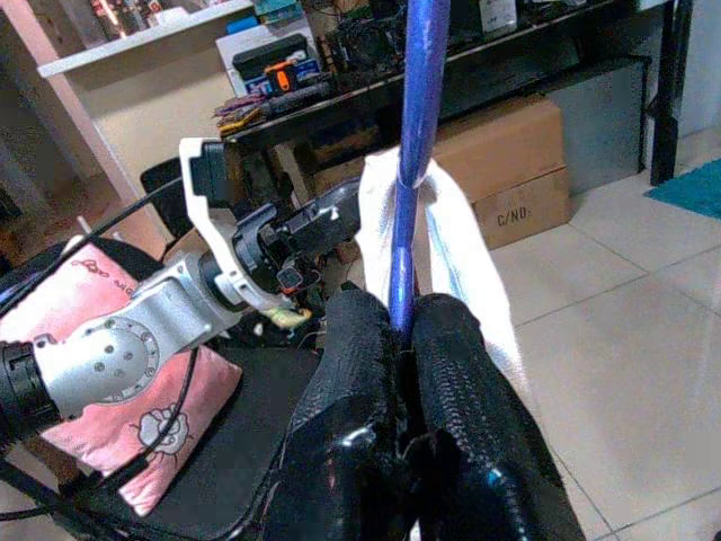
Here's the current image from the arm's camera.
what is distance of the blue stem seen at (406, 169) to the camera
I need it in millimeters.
approximately 88 millimeters
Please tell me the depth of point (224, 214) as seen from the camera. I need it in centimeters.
approximately 30.6 centimeters
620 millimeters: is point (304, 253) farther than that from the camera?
no
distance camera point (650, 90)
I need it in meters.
approximately 1.482 meters
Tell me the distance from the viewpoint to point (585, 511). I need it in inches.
approximately 32.8 inches
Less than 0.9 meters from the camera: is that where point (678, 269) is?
no
